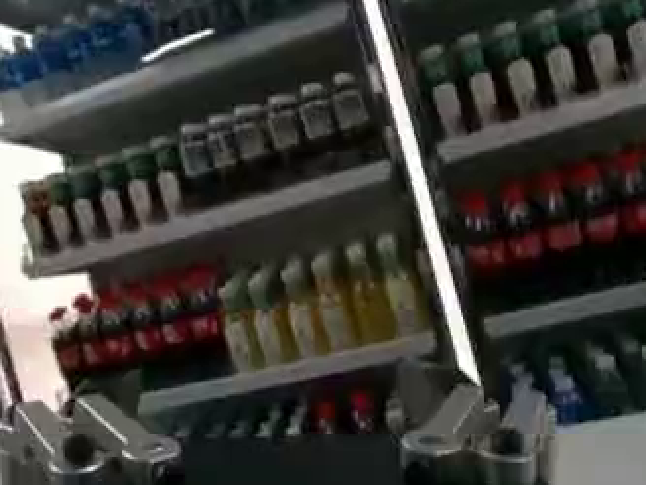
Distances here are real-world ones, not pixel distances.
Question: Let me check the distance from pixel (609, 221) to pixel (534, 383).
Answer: 0.36 m.

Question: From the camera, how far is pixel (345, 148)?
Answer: 1.44 m.

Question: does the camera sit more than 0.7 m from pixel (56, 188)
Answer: Yes.

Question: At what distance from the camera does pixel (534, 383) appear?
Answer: 1.39 m.

